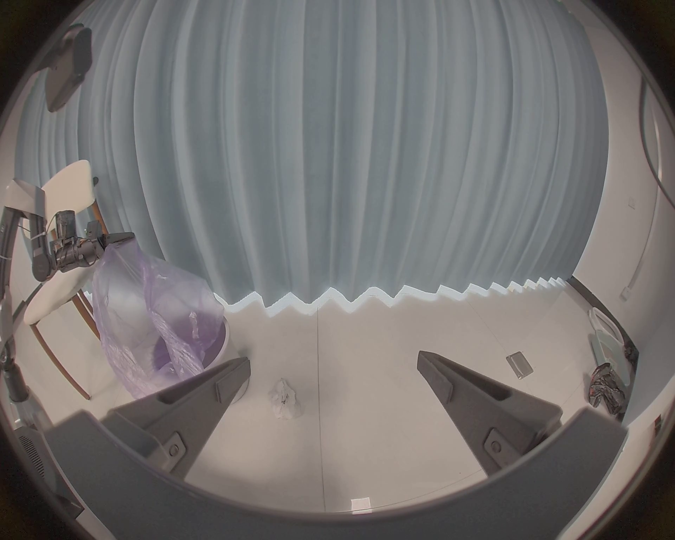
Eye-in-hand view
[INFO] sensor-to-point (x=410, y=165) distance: 0.505 m
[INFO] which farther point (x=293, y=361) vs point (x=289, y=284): point (x=289, y=284)
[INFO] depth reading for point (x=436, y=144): 0.452 m
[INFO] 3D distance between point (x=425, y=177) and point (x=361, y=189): 0.221 m
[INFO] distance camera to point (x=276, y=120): 0.446 m
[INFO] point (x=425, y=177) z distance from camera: 0.515 m
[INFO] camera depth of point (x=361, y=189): 0.529 m
